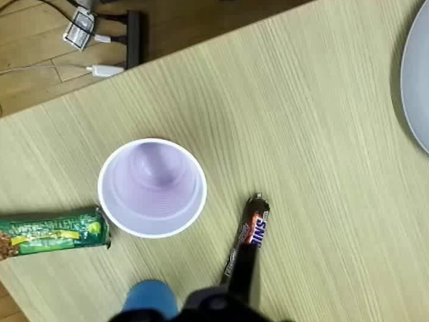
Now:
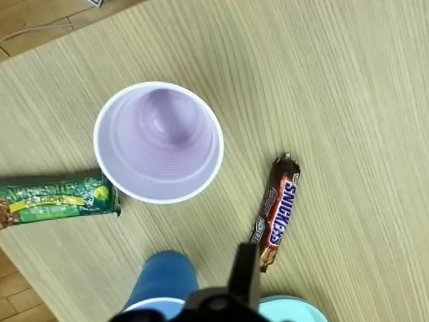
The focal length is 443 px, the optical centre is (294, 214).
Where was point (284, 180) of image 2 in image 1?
[256, 217]
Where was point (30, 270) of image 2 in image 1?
[23, 298]
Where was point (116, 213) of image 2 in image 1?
[106, 246]
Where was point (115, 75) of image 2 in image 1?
[111, 127]
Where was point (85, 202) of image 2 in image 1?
[80, 236]
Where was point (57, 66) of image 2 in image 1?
[61, 118]
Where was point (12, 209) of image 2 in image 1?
[14, 242]
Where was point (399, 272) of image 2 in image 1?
[356, 298]
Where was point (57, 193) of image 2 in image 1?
[55, 227]
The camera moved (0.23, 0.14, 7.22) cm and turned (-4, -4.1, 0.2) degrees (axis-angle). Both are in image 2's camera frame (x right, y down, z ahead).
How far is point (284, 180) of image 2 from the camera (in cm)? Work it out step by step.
Same point in image 1: (256, 217)
Lens distortion: small
With the camera's turn undone = (256, 217) rotated by (4, 4.1, -0.2) degrees = (288, 186)
Shift in y = 186 - 180 = 6 px, too small to triangulate
Estimated depth ≈ 44.8 cm
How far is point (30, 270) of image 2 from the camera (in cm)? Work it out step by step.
Same point in image 1: (23, 298)
Lens distortion: small
With the camera's turn undone = (23, 298) rotated by (4, 4.1, -0.2) degrees = (68, 265)
Shift in x = 68 - 30 = 38 px
Pixels from centre = 68 - 294 = -226 px
Depth = (focal length × move right - pixels from centre × move ahead) / shift = (443 × 0.23 - (-226) × 7.22) / 38 = (101.89 - (-1631.72)) / 38 = 1733.61 / 38 = 45.6 cm
